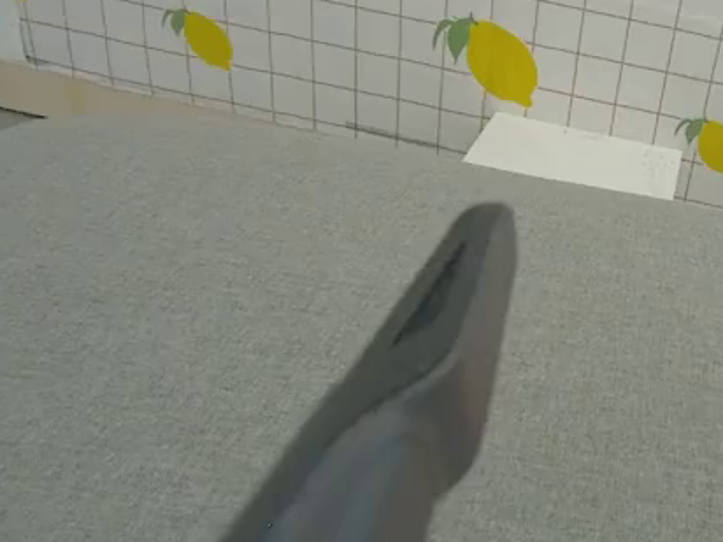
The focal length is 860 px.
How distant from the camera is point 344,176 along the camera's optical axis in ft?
1.437

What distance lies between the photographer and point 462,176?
44.2cm

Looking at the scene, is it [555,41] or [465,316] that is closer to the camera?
[465,316]

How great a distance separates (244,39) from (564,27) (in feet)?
1.190

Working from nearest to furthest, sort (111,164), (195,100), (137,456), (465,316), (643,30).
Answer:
1. (465,316)
2. (137,456)
3. (111,164)
4. (643,30)
5. (195,100)

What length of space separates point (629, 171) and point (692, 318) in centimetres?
54.7

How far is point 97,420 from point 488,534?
12.8cm

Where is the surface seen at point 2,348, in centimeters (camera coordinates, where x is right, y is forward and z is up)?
(-11.4, 34.0, -2.4)

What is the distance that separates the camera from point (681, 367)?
0.306 meters

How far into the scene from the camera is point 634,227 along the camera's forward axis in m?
0.398

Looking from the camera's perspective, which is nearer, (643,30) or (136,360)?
(136,360)

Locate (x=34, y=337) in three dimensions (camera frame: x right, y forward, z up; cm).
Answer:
(-10.6, 34.3, -2.1)

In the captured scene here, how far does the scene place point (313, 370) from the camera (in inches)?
12.53

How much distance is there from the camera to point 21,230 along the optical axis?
0.403 meters

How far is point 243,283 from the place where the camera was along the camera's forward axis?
1.187 feet

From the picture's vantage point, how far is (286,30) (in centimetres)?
99.0

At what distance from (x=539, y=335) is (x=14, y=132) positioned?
31.6 cm

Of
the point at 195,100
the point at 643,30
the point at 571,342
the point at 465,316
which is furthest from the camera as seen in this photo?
the point at 195,100

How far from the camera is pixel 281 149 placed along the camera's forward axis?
18.27 inches

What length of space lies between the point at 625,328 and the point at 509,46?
2.069 ft

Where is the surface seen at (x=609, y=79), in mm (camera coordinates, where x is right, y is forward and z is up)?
(252, 874, 202)

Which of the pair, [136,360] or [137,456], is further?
[136,360]

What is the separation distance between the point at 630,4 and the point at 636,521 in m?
0.685
